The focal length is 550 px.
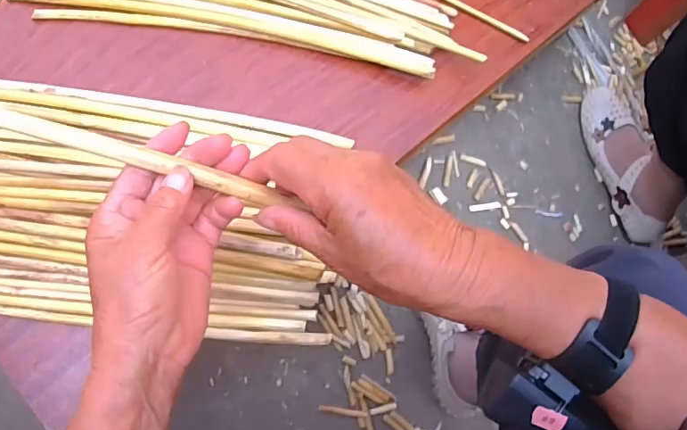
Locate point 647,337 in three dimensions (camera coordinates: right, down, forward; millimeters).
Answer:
(169, 58, 261)

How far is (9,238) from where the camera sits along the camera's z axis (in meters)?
0.455

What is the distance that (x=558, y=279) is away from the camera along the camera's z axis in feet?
0.902

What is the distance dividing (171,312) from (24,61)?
0.427m

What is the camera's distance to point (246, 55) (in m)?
0.550

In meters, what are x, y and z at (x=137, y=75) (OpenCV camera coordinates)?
(-0.206, -0.150, 0.528)

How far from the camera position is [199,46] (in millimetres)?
541

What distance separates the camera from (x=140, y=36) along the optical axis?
0.534m

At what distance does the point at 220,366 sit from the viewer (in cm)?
67.8

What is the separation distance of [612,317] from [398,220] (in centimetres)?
12.9

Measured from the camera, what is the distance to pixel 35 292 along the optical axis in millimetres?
467

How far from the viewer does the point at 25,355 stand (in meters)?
0.458

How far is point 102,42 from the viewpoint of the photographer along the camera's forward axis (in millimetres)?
529

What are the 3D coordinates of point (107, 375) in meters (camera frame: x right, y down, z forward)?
(-0.113, 0.076, 0.239)

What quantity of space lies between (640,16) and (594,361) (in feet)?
2.636
